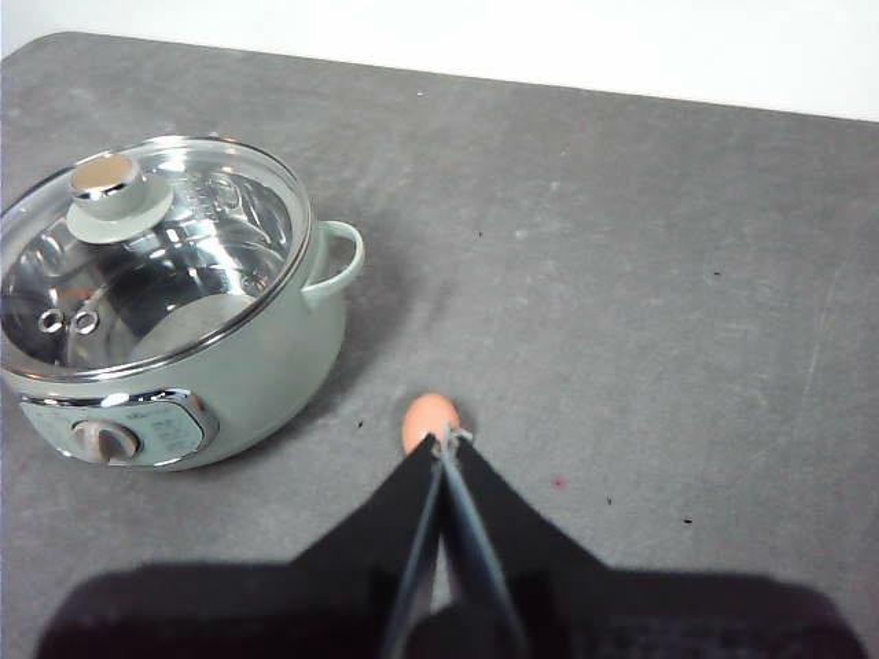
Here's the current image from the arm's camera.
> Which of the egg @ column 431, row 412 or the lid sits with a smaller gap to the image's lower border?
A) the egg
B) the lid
A
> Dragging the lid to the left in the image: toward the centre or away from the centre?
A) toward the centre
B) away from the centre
B
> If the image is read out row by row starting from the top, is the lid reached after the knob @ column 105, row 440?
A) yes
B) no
B
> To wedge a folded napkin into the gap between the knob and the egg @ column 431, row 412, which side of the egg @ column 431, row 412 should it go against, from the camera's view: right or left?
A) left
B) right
A
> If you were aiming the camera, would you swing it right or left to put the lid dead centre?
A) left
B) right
A
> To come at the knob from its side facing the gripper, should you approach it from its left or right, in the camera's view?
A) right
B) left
A
